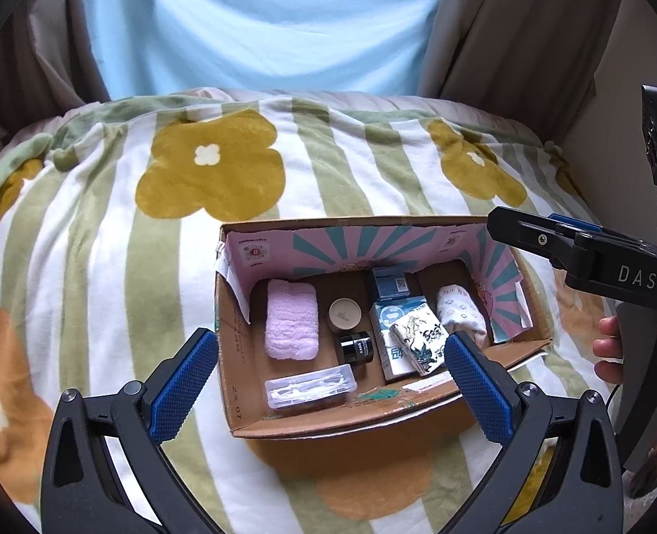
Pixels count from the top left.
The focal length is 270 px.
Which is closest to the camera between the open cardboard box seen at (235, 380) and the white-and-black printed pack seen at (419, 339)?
The open cardboard box is nearer the lens.

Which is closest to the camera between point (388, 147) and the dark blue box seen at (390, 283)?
The dark blue box seen at (390, 283) is nearer the lens.

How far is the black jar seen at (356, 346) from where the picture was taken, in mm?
The depth is 256 mm.

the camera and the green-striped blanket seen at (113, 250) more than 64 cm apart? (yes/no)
no

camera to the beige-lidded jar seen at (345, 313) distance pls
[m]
The depth is 0.281 m.

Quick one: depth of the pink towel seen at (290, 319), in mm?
258 mm, roughly.

